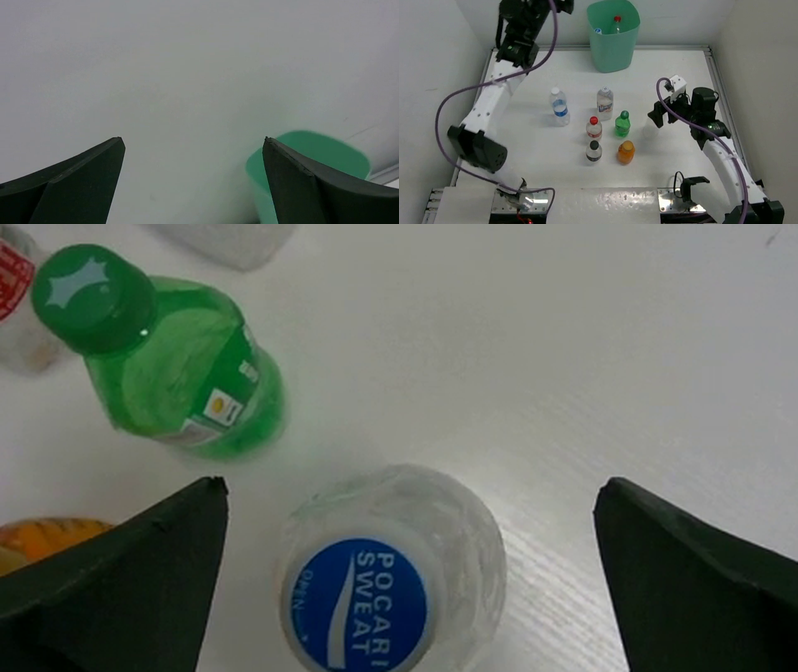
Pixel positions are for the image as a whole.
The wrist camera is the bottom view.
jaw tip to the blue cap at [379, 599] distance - 35 millimetres
